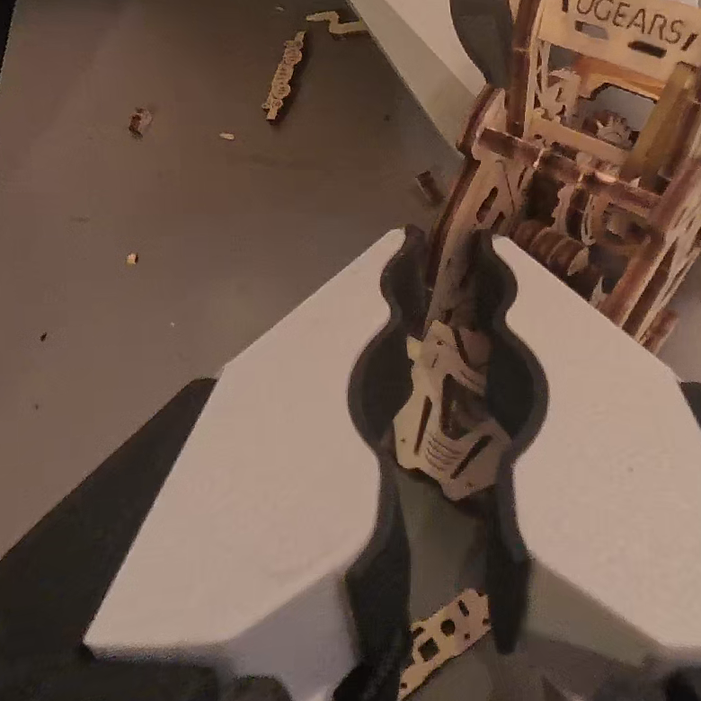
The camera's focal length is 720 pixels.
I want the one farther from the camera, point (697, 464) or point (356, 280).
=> point (356, 280)
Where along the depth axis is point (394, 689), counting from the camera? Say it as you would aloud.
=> one hundred fifty-one millimetres
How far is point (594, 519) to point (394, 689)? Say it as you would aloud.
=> ninety-four millimetres
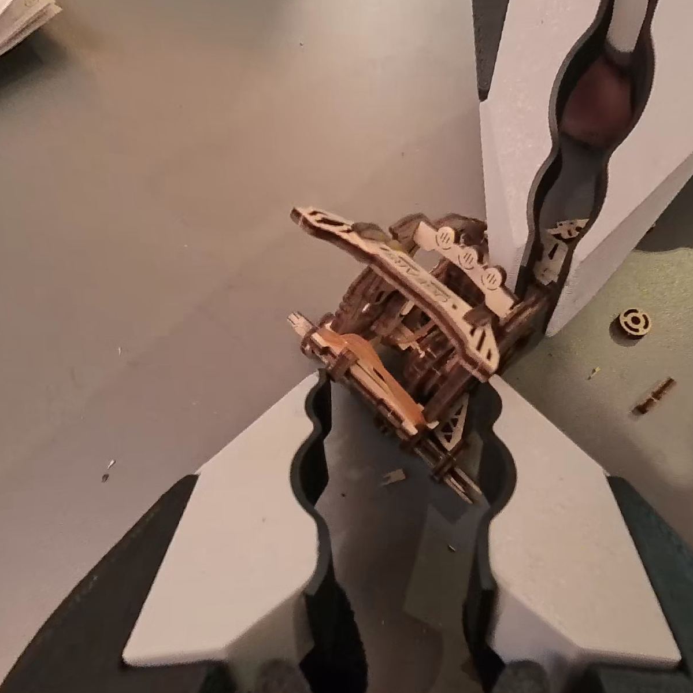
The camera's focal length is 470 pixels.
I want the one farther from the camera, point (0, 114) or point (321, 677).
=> point (0, 114)
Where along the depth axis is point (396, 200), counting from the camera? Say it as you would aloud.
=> two hundred twelve millimetres
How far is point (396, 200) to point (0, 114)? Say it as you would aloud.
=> one hundred seventy-four millimetres
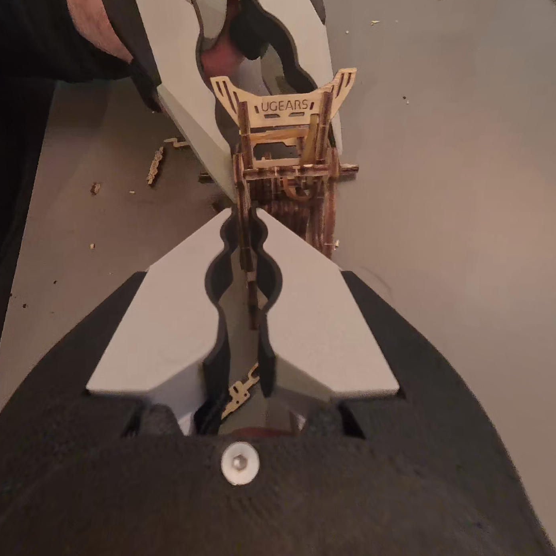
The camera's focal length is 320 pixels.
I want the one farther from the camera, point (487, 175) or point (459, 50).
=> point (459, 50)
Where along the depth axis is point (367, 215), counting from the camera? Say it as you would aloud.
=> one hundred eighty millimetres
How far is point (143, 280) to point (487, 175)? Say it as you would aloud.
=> one hundred eighty millimetres
